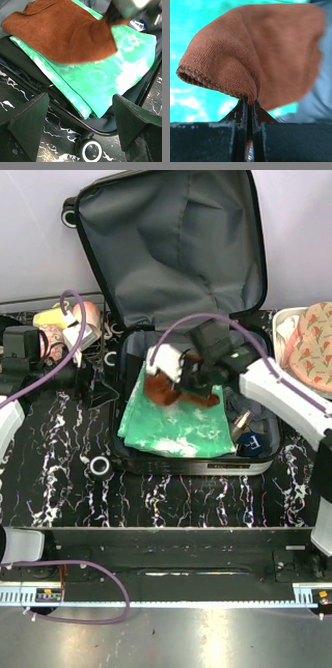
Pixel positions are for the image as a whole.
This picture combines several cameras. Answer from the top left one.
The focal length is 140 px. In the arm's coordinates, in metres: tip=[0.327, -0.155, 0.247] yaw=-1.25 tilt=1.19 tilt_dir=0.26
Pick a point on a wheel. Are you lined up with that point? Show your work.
Wheel: at (91, 152)
Where the gripper would land if lowered vertically: (68, 110)
Error right in the picture ≈ 0.058 m
Error up in the picture ≈ -0.085 m
Picture right, in the arm's axes = (cos(yaw), sin(yaw)) = (cos(-1.25), sin(-1.25)) = (0.315, -0.949)
Picture up, in the arm's axes = (-sin(yaw), cos(yaw)) = (0.949, 0.315)
Move = error right × picture right + error up × picture up = 0.058 × (0.315, -0.949) + (-0.085) × (0.949, 0.315) = (-0.062, -0.082) m
New position = tip + move = (0.327, -0.155) + (-0.062, -0.082) = (0.265, -0.237) m
Length of the move = √((-0.062)² + (-0.082)²) = 0.103 m
Lined up (within 0.02 m)? 0.103 ≥ 0.02, so no
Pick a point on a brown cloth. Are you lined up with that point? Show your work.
Brown cloth: at (63, 30)
Where the gripper would land if lowered vertically: (68, 110)
Error right in the picture ≈ -0.020 m
Error up in the picture ≈ 0.183 m
Picture right, in the arm's axes = (cos(yaw), sin(yaw)) = (cos(-1.25), sin(-1.25)) = (0.315, -0.949)
Picture up, in the arm's axes = (-sin(yaw), cos(yaw)) = (0.949, 0.315)
Move = error right × picture right + error up × picture up = -0.020 × (0.315, -0.949) + 0.183 × (0.949, 0.315) = (0.167, 0.077) m
New position = tip + move = (0.327, -0.155) + (0.167, 0.077) = (0.494, -0.078) m
Length of the move = √(0.167² + 0.077²) = 0.184 m
Lined up (within 0.02 m)? 0.184 ≥ 0.02, so no
